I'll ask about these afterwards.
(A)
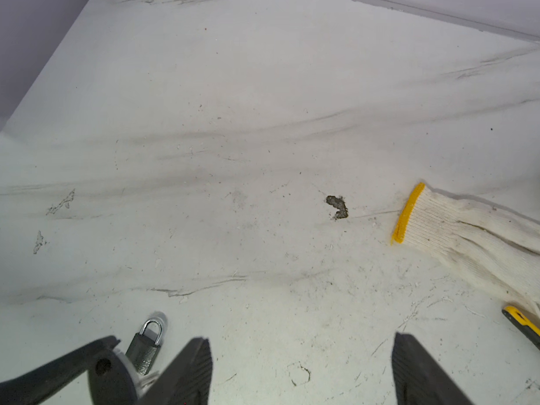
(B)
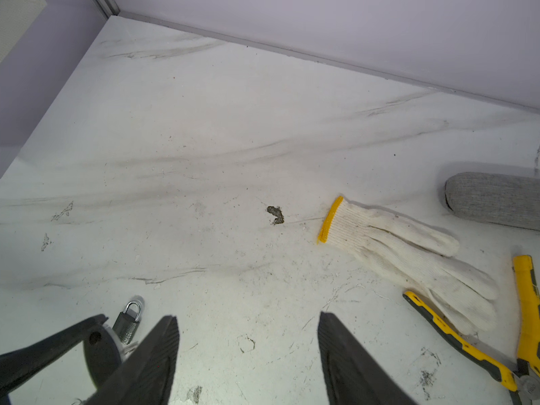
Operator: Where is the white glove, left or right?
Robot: right
